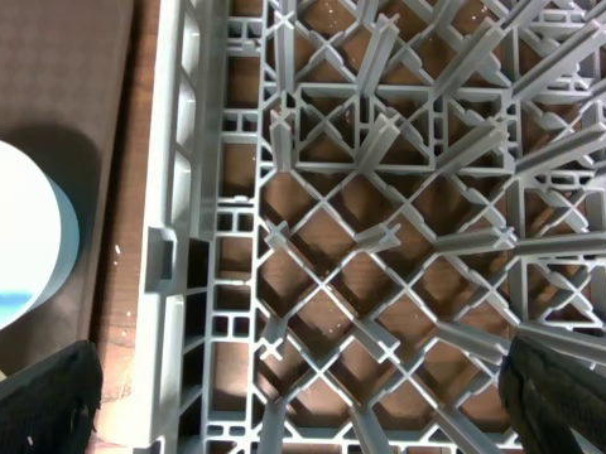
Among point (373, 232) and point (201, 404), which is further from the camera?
point (201, 404)

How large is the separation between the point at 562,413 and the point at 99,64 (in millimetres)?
326

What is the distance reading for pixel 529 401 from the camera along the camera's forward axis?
86 millimetres

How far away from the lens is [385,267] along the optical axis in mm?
265

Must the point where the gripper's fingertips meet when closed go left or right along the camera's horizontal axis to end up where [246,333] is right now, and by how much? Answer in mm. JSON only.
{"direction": "left", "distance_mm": 34}

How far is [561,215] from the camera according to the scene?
270 mm

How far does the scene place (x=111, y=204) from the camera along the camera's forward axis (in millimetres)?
281

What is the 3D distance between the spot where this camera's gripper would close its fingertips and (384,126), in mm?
136

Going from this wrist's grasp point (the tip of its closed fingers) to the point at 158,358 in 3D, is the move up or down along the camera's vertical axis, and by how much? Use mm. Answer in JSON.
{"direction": "down", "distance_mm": 24}

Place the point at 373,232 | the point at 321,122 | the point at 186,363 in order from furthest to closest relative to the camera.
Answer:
1. the point at 321,122
2. the point at 186,363
3. the point at 373,232

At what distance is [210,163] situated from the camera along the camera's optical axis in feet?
0.824

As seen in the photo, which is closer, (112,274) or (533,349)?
(533,349)

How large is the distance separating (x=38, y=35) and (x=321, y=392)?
12.72 inches

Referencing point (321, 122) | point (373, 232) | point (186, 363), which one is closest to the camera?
point (373, 232)

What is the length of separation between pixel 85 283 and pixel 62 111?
123mm

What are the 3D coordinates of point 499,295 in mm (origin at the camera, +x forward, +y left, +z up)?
(266, -126, -44)

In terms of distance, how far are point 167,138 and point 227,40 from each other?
12.8 cm

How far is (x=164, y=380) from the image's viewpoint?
190 millimetres

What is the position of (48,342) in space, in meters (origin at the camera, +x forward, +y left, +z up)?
(0.269, 0.170, -0.077)

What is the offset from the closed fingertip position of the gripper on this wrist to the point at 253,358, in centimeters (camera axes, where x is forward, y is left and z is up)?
(16.8, 3.0, -5.0)

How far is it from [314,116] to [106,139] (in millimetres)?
147

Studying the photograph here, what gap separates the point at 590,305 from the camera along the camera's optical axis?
10.38 inches

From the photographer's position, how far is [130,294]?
0.275 metres

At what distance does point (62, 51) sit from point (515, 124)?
32.4cm

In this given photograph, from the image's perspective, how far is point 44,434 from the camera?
0.075 m

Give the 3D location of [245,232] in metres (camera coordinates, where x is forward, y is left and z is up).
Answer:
(0.267, 0.038, -0.004)
